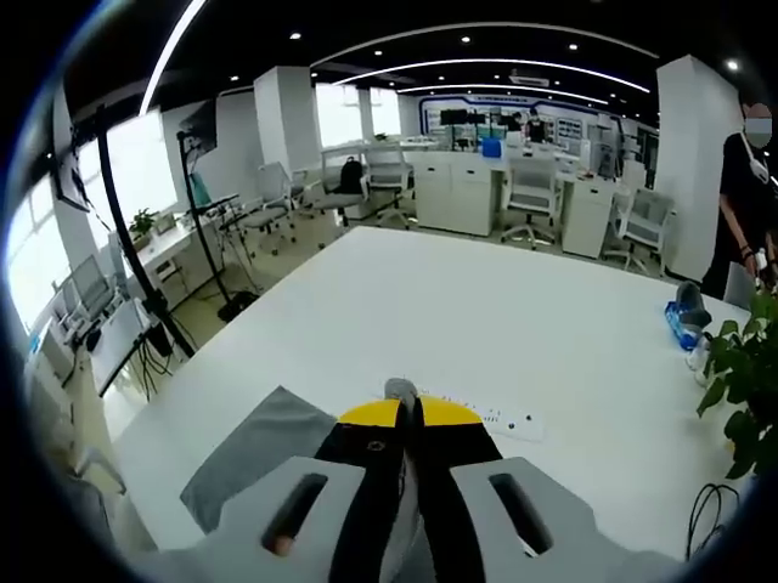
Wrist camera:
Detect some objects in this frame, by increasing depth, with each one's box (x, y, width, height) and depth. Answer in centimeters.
1. white power strip: [417, 387, 128, 55], 33.7 cm
2. gray cloth: [180, 386, 156, 147], 35.6 cm
3. black tripod stand: [176, 131, 82, 191], 173.1 cm
4. white cabinet: [562, 181, 53, 78], 186.1 cm
5. white office chair: [501, 157, 58, 92], 202.7 cm
6. white cabinet: [412, 152, 90, 85], 241.3 cm
7. black backpack: [336, 157, 27, 37], 245.4 cm
8. white office chair: [365, 142, 47, 88], 253.4 cm
9. white office chair: [237, 163, 60, 92], 261.0 cm
10. computer monitor: [440, 109, 28, 16], 457.9 cm
11. computer monitor: [467, 113, 19, 11], 469.1 cm

